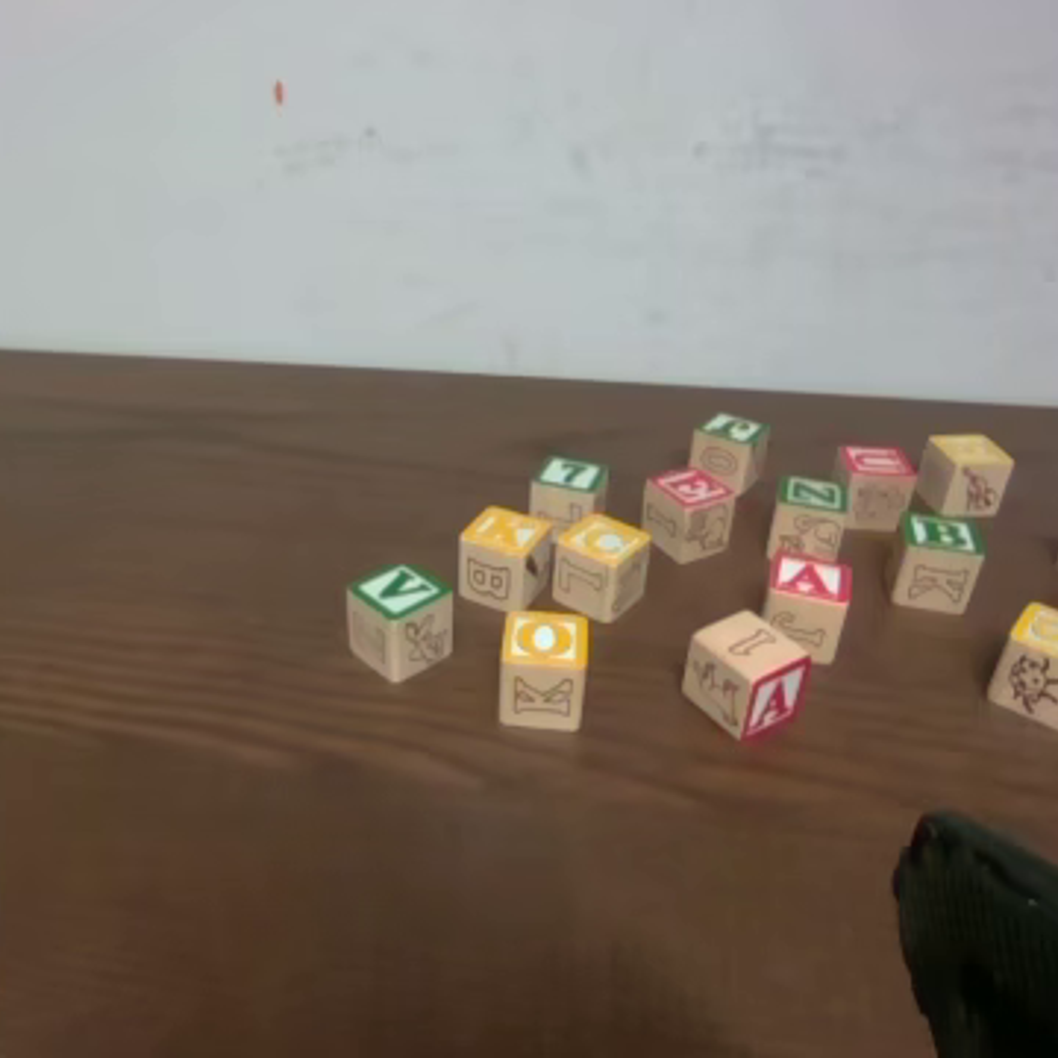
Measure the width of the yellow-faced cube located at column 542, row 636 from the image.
2.8 cm
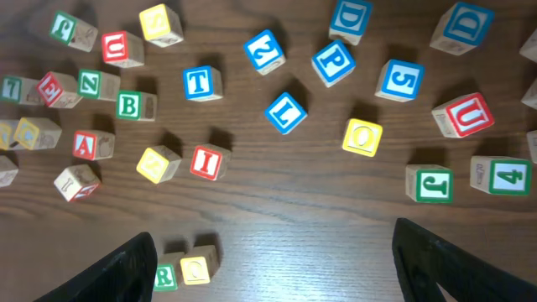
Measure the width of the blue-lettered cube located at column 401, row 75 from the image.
3.4 cm
